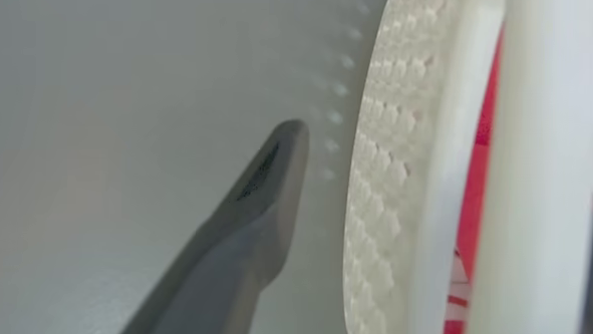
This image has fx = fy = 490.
Operator: Quick sanity check: pixel x=95, y=232 more than 8.4 centimetres out from the camera?
Robot: Yes
Operator: the depth at pixel x=358, y=30? Write numbers in words.
Robot: Twenty centimetres
Operator: From pixel x=331, y=161, how far is pixel x=182, y=121? Write numbers in words.
Robot: Six centimetres
Operator: Can you tell how far pixel x=28, y=281 is from the camera? Write numbers in words.
Robot: Twenty-one centimetres
